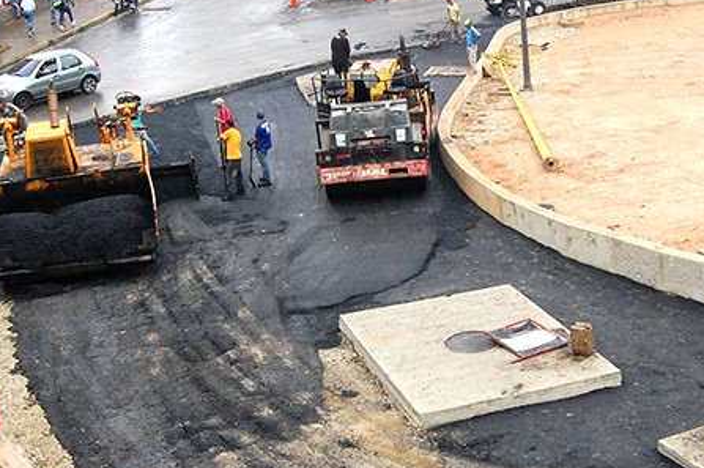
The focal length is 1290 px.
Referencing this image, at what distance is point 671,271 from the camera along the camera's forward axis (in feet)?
60.0

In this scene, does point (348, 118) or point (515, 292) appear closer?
point (515, 292)

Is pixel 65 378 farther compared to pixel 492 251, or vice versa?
pixel 492 251

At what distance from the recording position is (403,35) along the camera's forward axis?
133 ft

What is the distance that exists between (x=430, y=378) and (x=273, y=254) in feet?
21.3

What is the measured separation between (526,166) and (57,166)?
8.65 meters

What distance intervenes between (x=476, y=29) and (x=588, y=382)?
88.7ft

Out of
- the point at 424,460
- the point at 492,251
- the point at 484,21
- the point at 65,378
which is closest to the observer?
the point at 424,460

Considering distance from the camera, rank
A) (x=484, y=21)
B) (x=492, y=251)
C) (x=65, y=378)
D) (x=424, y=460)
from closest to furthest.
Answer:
(x=424, y=460) < (x=65, y=378) < (x=492, y=251) < (x=484, y=21)

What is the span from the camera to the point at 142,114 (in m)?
32.2

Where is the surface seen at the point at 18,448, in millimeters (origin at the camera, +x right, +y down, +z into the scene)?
(-3742, 2405, 15118)

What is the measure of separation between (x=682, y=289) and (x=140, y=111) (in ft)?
56.4

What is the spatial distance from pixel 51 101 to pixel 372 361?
9.62 metres

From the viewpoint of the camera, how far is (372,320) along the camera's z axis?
1804cm

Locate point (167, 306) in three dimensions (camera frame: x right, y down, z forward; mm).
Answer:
(-2718, 1066, 19616)

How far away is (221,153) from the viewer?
2566 centimetres

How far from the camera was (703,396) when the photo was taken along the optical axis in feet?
49.7

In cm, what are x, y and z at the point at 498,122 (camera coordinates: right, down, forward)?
(326, -249, 2848)

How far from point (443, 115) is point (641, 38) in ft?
33.7

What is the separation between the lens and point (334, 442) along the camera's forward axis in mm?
14836

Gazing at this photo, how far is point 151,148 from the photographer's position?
28281mm

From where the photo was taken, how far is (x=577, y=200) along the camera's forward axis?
22090 mm

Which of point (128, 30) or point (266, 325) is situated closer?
point (266, 325)
